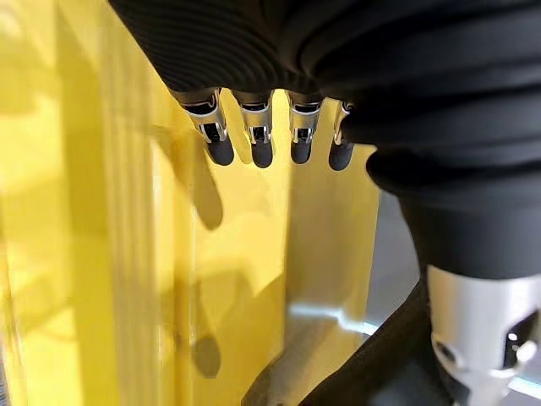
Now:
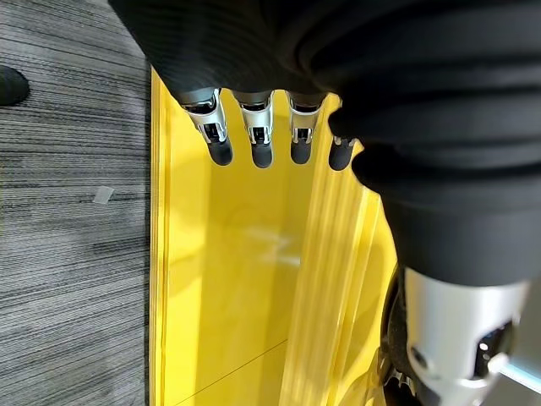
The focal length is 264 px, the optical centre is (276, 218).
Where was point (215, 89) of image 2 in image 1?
on the gripper
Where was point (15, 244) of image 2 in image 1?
out of view
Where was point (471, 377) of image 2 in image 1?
on the gripper
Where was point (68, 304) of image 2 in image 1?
out of view
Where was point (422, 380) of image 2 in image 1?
on the gripper
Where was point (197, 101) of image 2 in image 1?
on the gripper
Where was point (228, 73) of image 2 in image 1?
on the gripper
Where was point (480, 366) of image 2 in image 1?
on the gripper
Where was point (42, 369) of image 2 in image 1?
out of view
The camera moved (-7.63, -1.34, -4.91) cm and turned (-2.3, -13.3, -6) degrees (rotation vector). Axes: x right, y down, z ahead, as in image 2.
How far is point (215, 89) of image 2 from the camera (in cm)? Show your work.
In image 1: it moves with the camera, so can't triangulate
Depth ≈ 9.3 cm
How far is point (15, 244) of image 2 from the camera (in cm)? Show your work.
In image 1: out of view, so can't triangulate
Depth ≈ 45.9 cm
